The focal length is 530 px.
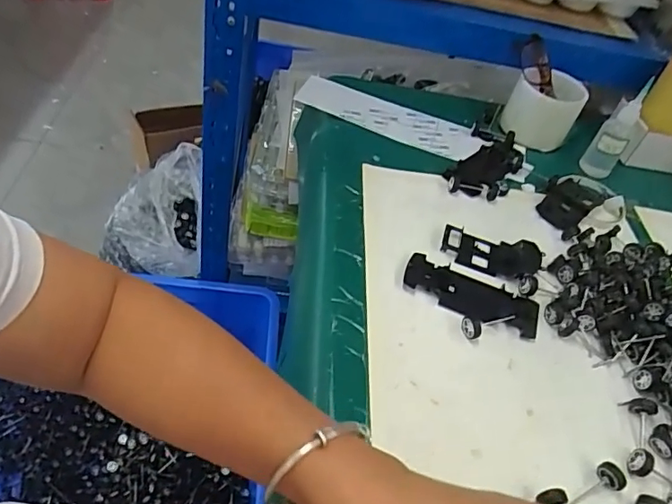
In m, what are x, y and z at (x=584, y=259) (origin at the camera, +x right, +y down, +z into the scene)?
(0.254, 0.008, 0.545)

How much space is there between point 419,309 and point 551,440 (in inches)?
5.69

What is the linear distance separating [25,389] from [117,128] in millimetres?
888

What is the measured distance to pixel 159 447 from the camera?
2.987 ft

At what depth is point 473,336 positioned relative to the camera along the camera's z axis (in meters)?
0.453

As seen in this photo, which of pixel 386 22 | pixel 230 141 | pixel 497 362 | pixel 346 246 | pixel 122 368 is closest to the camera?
pixel 122 368

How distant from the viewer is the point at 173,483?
896mm

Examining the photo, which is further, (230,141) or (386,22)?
(230,141)

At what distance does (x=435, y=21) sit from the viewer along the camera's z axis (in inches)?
27.04

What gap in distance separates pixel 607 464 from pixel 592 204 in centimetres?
32.3

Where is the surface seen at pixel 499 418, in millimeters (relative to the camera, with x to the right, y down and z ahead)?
(126, 128, 410)

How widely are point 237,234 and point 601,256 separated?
0.667m

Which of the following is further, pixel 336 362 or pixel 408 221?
pixel 408 221

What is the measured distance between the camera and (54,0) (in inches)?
93.44

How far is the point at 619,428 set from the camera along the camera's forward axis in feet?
1.396

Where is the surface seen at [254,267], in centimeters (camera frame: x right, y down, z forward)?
(-16.2, 3.1, 105.6)

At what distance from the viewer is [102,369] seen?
11.93 inches

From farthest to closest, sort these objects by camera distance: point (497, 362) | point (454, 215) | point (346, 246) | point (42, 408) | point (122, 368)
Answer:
point (42, 408), point (454, 215), point (346, 246), point (497, 362), point (122, 368)

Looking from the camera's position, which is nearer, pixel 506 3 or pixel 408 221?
pixel 408 221

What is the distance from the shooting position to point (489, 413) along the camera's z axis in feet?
1.349

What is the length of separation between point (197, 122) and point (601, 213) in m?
1.111

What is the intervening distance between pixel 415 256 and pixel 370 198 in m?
0.090

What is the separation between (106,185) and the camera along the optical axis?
170.1 centimetres
